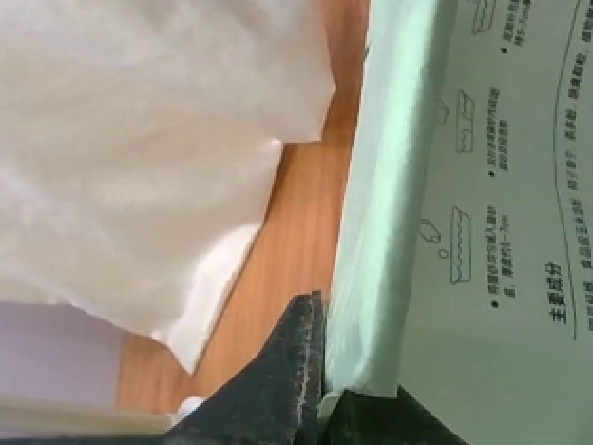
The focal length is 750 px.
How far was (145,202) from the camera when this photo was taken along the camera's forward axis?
21.93 inches

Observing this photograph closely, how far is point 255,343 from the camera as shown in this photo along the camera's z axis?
0.56 meters

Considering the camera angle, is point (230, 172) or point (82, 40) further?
point (230, 172)

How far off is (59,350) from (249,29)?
1.389 ft

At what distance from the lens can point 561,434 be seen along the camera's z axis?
170 mm

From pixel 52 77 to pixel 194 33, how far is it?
106 mm

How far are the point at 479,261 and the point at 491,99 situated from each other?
0.186ft

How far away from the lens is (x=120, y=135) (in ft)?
1.71

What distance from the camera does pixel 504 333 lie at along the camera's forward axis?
17.6 centimetres

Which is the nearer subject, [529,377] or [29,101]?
[529,377]

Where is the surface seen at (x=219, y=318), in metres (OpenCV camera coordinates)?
(-0.063, 0.079, 0.616)

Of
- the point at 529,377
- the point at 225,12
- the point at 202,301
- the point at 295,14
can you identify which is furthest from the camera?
the point at 202,301

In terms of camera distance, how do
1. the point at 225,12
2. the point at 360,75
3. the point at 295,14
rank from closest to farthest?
1. the point at 225,12
2. the point at 295,14
3. the point at 360,75

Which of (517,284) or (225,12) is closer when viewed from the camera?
(517,284)

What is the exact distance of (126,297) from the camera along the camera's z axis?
621mm

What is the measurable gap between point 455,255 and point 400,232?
3.64 inches

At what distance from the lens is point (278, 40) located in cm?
45.8

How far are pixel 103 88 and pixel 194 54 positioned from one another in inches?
3.43

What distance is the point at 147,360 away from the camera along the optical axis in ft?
2.33

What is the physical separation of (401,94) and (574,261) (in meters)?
0.11

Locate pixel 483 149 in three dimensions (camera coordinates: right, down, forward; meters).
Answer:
(0.053, -0.021, 0.207)

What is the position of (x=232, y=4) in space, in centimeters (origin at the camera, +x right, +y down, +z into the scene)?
(-3.8, -13.2, 45.4)

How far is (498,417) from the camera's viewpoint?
16.6 cm
